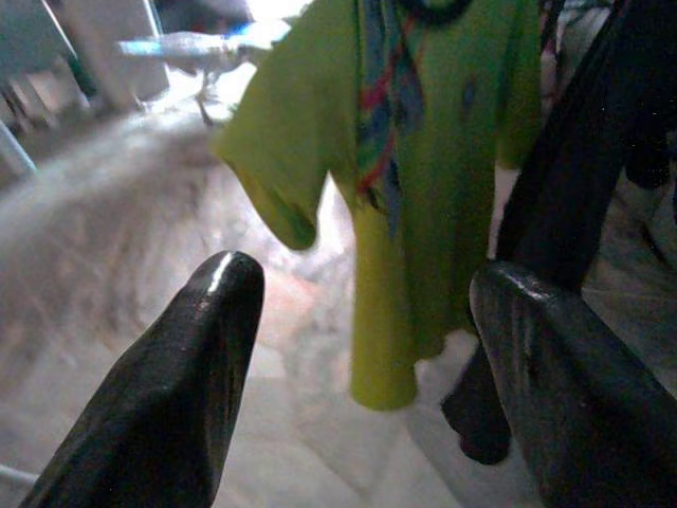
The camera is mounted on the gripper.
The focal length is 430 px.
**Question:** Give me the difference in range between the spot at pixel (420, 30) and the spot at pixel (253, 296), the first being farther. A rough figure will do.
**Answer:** 0.25 metres

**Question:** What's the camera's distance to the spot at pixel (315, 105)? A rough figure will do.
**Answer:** 0.29 metres

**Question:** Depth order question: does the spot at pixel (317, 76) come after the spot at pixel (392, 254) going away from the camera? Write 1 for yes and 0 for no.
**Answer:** 0

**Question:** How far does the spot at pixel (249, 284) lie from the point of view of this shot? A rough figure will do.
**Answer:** 0.09 metres

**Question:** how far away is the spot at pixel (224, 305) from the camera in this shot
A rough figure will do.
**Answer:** 0.08 metres

